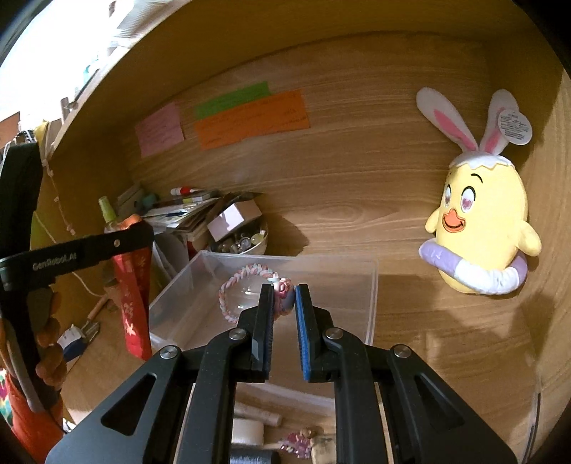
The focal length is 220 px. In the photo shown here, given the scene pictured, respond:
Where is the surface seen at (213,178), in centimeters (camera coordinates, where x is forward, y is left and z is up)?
(40.3, 13.1, 11.3)

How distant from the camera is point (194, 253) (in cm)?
37.0

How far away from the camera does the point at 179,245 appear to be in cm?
34.8

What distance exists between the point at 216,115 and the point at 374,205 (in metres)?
0.311

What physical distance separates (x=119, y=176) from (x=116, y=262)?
422 mm

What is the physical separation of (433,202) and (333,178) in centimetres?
17.4

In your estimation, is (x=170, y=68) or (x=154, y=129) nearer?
(x=170, y=68)

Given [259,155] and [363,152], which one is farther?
[259,155]

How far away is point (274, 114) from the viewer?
0.307 meters

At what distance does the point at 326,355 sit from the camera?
68 mm

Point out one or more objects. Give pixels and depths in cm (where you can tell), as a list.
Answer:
- small pink-and-lilac charm (284, 296): 11.5 cm
- clear plastic bin (371, 303)

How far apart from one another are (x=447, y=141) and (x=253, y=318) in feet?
1.141

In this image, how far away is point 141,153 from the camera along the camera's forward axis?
0.419m

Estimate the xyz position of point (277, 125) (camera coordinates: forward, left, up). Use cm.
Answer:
(31.6, 0.6, 17.6)

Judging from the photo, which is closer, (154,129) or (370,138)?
(370,138)

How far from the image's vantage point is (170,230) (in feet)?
1.015

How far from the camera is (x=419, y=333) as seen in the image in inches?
7.97

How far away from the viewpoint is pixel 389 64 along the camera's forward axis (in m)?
0.209
